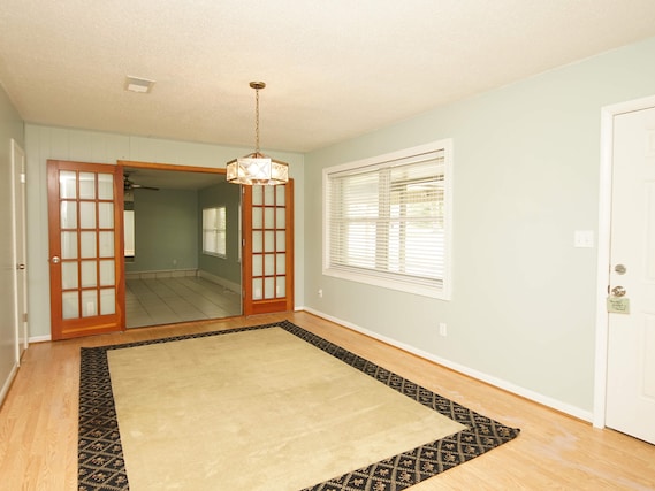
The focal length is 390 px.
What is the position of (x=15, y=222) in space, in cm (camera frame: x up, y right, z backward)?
(21, -287, -354)

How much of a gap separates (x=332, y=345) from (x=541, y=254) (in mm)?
2333

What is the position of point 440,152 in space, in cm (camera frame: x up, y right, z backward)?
(90, 109, -378)

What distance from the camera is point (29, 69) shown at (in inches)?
112

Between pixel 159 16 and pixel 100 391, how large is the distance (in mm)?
2738

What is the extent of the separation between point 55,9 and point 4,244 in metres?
1.98

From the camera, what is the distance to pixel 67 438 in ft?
7.83

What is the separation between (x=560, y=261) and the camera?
9.26ft

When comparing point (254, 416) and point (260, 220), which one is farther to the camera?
point (260, 220)

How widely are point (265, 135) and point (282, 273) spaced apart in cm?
219

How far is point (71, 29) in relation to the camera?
2281 millimetres

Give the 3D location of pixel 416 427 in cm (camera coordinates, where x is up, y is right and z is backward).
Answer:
(-119, 58, -256)

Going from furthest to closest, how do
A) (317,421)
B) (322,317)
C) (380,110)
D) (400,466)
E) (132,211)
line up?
1. (132,211)
2. (322,317)
3. (380,110)
4. (317,421)
5. (400,466)

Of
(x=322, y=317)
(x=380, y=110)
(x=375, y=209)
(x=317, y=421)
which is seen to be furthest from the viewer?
(x=322, y=317)

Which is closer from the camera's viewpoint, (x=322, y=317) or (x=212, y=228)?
(x=322, y=317)

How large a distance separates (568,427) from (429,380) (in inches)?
41.6

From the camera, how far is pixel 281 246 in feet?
20.1

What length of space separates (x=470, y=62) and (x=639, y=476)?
2670 mm

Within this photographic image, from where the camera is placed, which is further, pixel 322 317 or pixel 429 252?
pixel 322 317

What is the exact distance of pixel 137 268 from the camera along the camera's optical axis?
9.77 m

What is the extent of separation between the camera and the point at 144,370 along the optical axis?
3.51 m

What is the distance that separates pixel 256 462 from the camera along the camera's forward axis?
216 cm

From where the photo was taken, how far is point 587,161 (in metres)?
2.65
